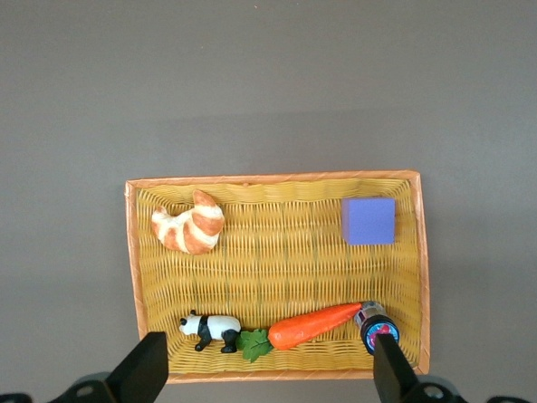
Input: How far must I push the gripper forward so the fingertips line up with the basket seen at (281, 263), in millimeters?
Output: Approx. 364 mm.
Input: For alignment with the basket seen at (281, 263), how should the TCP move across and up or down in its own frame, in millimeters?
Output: 8 mm left / 33 mm down.
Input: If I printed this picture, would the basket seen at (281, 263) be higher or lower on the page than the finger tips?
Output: Higher.
